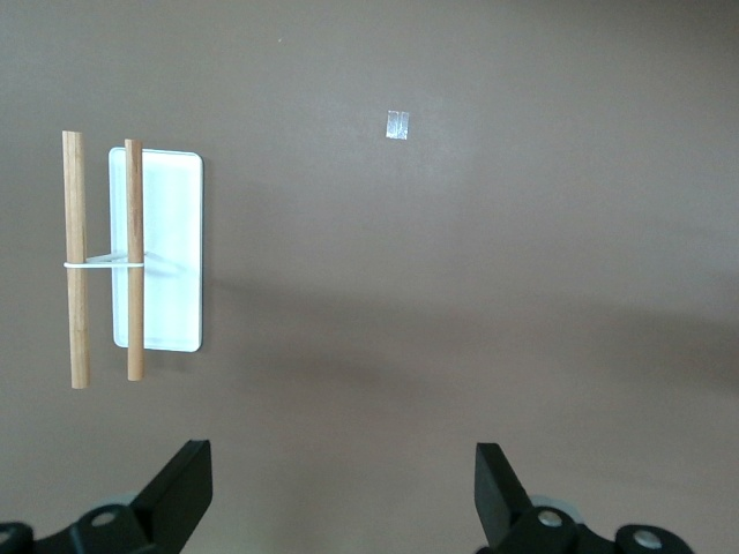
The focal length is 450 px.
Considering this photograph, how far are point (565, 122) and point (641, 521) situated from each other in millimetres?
543

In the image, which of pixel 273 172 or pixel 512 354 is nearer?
pixel 273 172

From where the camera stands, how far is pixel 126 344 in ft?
1.827

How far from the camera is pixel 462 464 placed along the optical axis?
593mm

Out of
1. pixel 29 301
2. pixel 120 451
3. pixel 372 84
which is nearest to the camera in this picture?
pixel 372 84

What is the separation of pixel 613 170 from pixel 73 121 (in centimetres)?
63.8

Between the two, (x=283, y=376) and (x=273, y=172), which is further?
(x=283, y=376)

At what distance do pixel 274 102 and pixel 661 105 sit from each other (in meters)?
0.450

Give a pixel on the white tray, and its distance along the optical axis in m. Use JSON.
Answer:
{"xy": [162, 231], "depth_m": 0.533}

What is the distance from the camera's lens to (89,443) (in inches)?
23.03

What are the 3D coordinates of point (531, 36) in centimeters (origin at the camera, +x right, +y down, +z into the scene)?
(18.0, -27.9, 50.3)

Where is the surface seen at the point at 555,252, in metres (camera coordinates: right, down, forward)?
(0.224, -0.036, 0.546)

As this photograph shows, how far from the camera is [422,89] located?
0.512m

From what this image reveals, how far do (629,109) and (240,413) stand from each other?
604 millimetres

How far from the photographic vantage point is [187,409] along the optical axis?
0.578 meters

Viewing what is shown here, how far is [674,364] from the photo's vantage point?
57.1cm

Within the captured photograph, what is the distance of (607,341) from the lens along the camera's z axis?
22.27 inches

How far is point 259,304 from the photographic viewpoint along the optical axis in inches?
21.82
